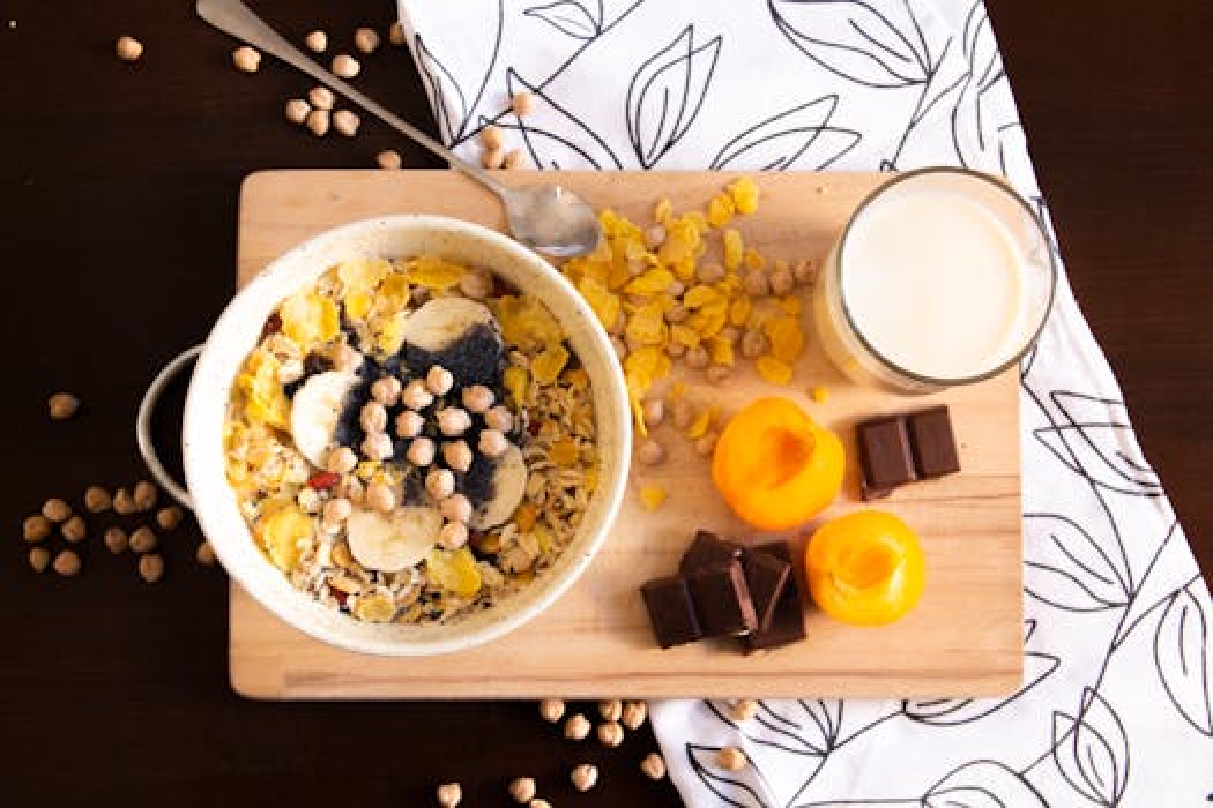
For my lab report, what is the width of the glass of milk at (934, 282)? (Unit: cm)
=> approx. 7.8 centimetres
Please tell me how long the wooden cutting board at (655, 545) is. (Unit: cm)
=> approx. 30.8 centimetres
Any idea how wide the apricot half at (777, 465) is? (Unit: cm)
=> approx. 4.6 centimetres
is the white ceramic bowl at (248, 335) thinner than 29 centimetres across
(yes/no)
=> yes
